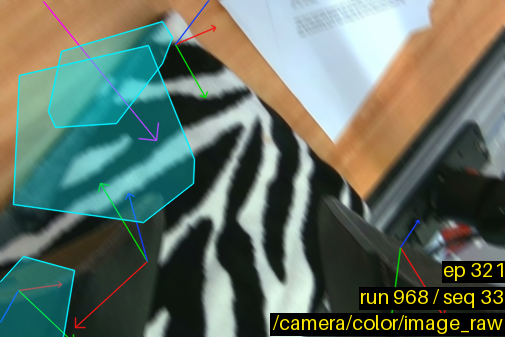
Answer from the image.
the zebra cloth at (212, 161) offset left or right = left: 2.1 cm
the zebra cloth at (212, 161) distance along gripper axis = 10.0 cm
